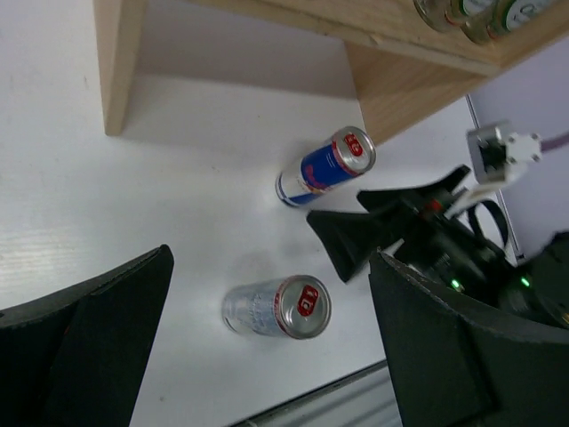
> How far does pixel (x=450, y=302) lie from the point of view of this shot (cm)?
~8.9 cm
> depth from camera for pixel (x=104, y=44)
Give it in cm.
~31.4 cm
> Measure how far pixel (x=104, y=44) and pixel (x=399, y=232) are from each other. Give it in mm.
~309 mm
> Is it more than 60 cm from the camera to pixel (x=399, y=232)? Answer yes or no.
no
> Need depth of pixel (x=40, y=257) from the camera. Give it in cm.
~31.4 cm
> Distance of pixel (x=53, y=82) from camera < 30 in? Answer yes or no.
yes
